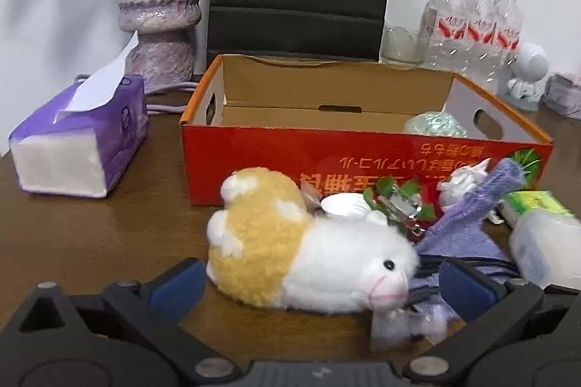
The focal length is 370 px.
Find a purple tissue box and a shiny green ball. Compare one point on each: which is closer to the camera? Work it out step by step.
Purple tissue box: pixel (81, 141), depth ≈ 24.6 cm
Shiny green ball: pixel (435, 124), depth ≈ 36.0 cm
Comparison: 24.6 < 36.0
Answer: purple tissue box
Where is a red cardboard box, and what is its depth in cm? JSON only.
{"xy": [277, 155], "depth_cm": 27.7}
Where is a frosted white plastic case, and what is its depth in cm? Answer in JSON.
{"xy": [558, 251], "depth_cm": 20.4}
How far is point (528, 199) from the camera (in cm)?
30.6
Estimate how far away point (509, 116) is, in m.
0.38
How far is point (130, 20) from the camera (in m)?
0.45
